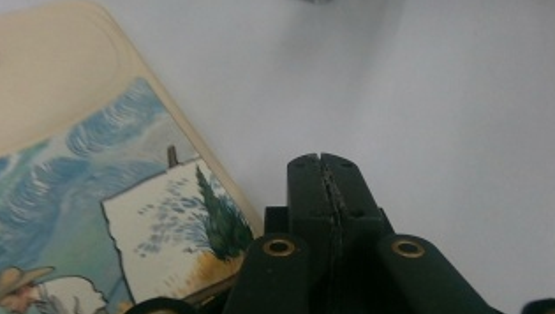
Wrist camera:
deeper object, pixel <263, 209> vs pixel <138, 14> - Pixel <138, 14>.
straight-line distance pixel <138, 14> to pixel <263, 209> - 103 millimetres.
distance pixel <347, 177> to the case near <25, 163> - 98 millimetres.
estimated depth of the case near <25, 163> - 118 millimetres.
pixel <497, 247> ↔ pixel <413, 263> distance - 92 millimetres.
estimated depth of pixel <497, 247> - 137 millimetres.
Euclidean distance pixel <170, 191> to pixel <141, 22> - 87 millimetres.
